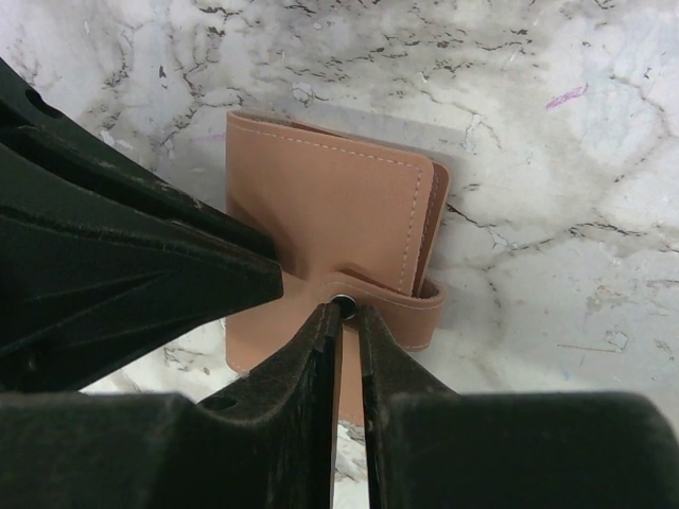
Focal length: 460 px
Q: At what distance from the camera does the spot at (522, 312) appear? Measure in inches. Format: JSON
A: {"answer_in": 5.9}
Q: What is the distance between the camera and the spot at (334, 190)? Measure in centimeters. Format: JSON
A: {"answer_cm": 14.4}
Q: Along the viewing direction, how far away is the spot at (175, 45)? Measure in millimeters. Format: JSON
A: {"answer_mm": 171}
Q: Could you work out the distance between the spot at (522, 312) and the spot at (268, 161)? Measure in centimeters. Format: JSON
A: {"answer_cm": 9.7}
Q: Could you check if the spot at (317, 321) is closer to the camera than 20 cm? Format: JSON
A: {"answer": true}
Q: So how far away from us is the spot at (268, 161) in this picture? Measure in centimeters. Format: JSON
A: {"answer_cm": 15.1}
